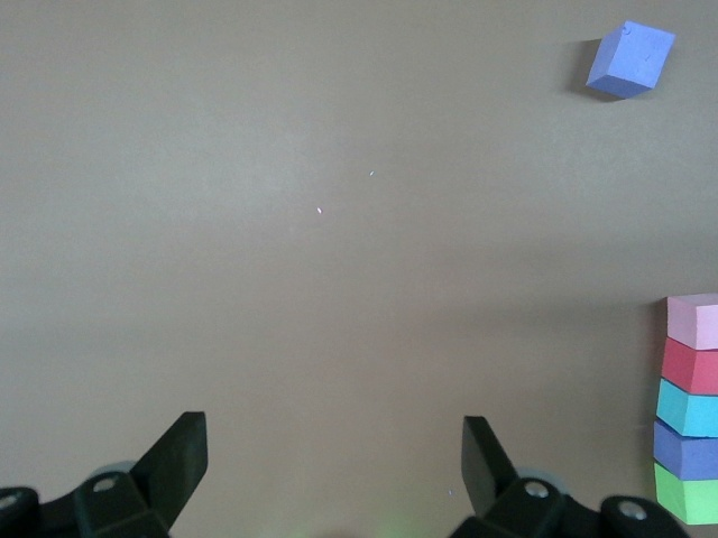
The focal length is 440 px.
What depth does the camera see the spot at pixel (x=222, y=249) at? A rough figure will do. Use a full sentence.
From the viewpoint of this photo, the spot at pixel (x=222, y=249) is 25 inches away.
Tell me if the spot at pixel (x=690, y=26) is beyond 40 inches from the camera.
no
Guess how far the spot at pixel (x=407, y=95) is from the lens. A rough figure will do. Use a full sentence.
The spot at pixel (x=407, y=95) lies at roughly 23 inches from the camera.
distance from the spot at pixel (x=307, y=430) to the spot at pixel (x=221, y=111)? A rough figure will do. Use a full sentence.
The straight-line distance between the spot at pixel (x=307, y=430) and the spot at pixel (x=221, y=111) is 19 inches.
